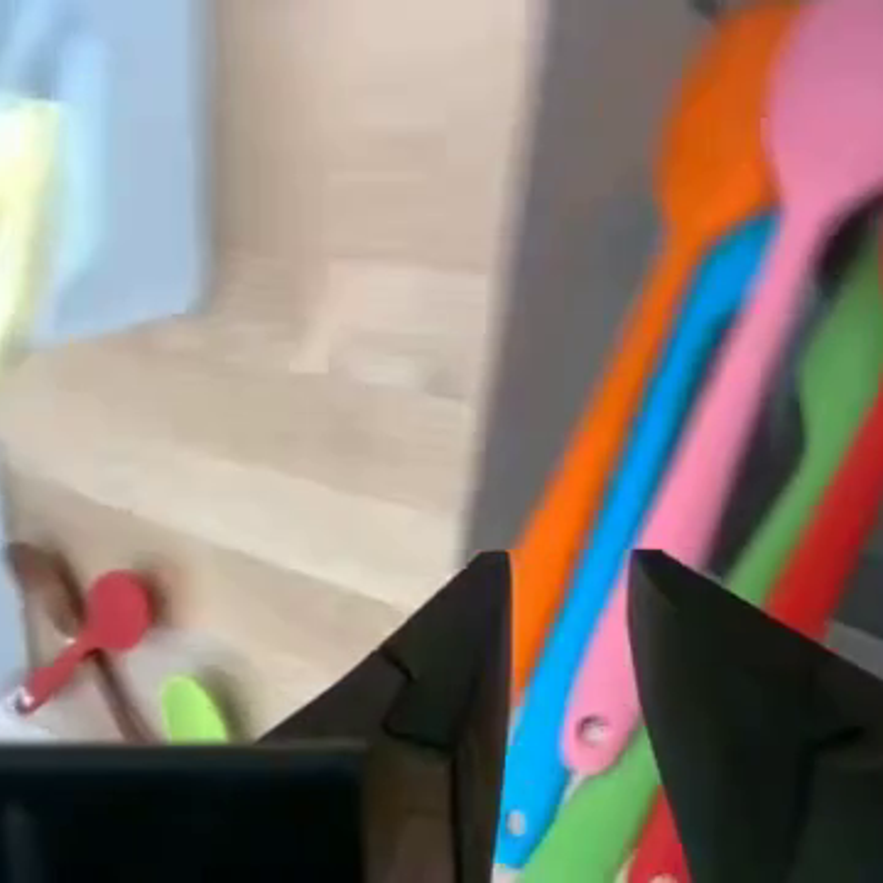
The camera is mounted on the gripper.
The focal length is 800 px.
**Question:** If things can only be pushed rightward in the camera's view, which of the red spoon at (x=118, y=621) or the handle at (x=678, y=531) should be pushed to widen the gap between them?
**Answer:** the handle

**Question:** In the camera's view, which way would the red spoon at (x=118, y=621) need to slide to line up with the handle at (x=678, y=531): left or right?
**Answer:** right

